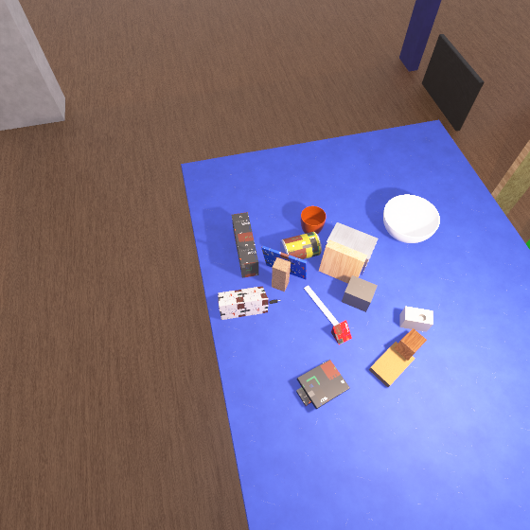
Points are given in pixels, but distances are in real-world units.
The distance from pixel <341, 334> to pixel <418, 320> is 20.9cm.
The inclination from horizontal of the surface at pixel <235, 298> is 45 degrees.
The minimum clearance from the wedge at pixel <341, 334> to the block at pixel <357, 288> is 6.7cm.
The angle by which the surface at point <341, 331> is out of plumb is 45 degrees.
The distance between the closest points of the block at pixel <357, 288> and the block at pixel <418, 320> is 8.9cm.
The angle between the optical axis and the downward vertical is 32 degrees.
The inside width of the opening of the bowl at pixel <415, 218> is 16.0cm.
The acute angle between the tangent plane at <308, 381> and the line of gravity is 81 degrees.
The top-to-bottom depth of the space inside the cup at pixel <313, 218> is 5.7cm.
